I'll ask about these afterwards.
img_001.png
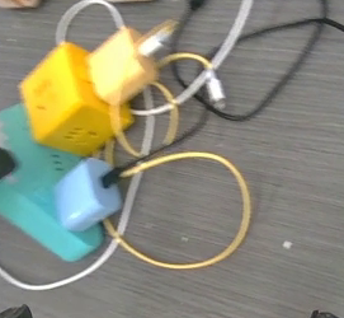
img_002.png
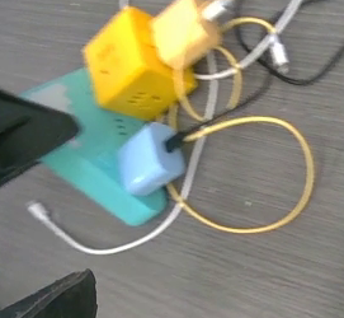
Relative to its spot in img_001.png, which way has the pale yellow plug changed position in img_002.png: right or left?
Right
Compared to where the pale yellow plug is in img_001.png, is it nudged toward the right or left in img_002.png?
Right
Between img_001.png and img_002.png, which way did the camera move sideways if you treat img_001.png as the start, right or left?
Left
